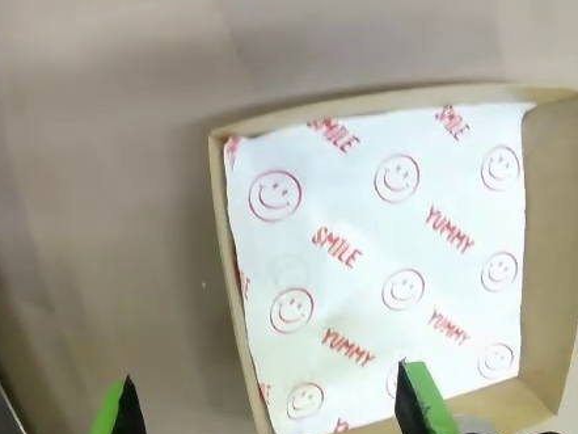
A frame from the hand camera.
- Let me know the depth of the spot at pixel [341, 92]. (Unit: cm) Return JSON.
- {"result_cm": 16.1}
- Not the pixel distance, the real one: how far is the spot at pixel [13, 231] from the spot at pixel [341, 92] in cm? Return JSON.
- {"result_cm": 12.7}
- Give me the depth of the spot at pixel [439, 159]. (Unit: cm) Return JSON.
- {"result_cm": 16.4}
